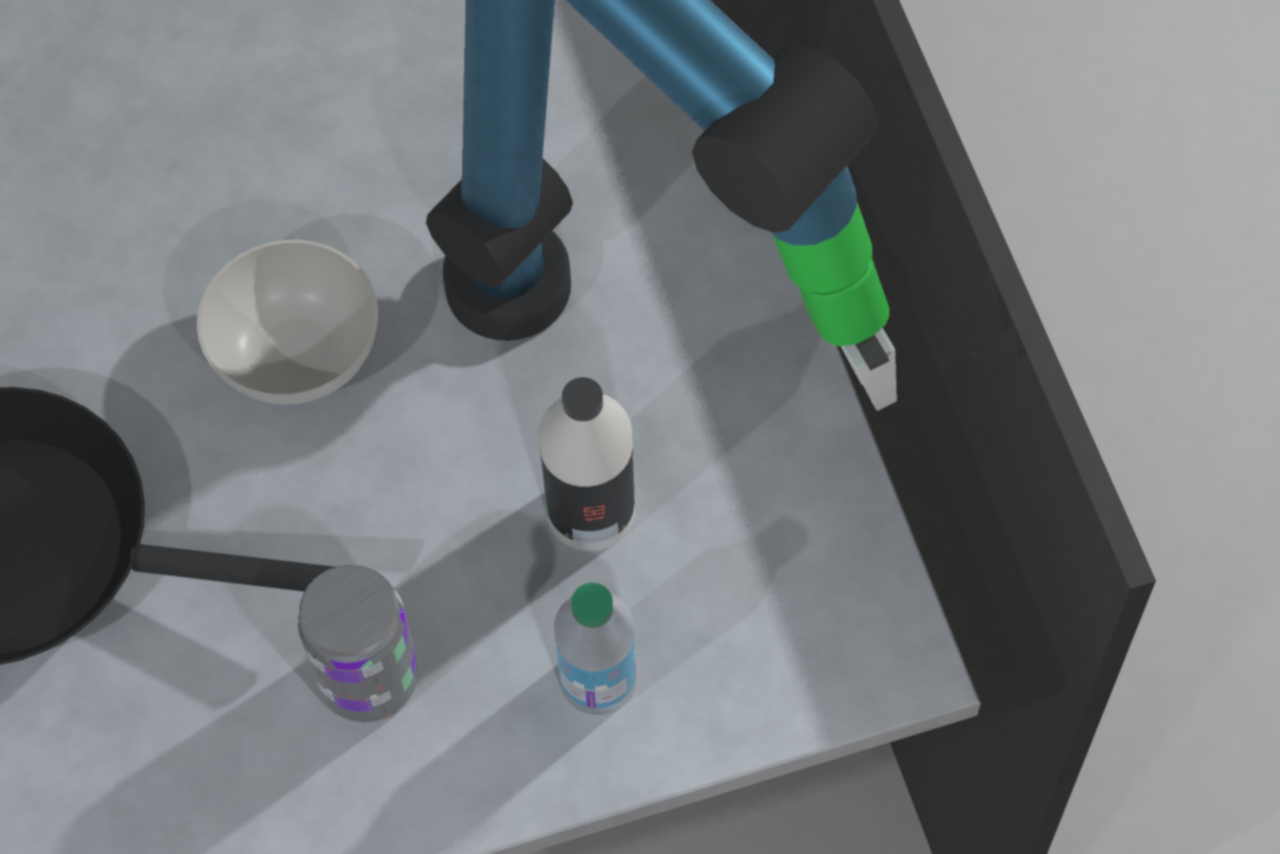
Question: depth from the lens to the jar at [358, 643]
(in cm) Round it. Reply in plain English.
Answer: 188 centimetres, roughly.

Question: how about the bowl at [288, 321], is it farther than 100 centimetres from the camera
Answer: yes

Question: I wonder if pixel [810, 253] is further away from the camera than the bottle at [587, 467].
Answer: no

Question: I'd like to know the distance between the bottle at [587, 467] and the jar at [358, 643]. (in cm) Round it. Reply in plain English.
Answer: My estimate is 21 centimetres.

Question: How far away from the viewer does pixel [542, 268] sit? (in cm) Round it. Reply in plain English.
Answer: About 213 centimetres.

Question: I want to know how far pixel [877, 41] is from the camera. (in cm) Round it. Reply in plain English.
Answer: 210 centimetres.

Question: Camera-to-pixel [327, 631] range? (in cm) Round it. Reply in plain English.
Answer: Depth: 189 centimetres.

